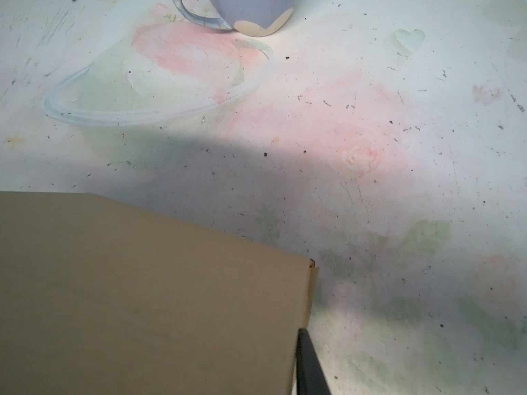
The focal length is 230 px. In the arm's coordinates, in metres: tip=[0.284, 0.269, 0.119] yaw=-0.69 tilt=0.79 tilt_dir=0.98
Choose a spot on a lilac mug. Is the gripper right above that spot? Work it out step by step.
Lilac mug: pixel (257, 14)
Where the gripper would land: (297, 314)
Offset right in the image ≈ -0.035 m
Offset up in the image ≈ 0.275 m
Image right, in the arm's axes = (cos(yaw), sin(yaw)) = (cos(-0.69), sin(-0.69)) = (0.771, -0.637)
Image up, in the arm's axes = (-sin(yaw), cos(yaw)) = (0.637, 0.771)
Move = offset right · image right + offset up · image up = -0.035 · (0.771, -0.637) + 0.275 · (0.637, 0.771) = (0.148, 0.234) m
Goal = tip + move = (0.284, 0.269) + (0.148, 0.234) = (0.432, 0.503) m
Length of the move = √(0.148² + 0.234²) = 0.277 m
Lined up (within 0.02 m)? 0.277 ≥ 0.02, so no
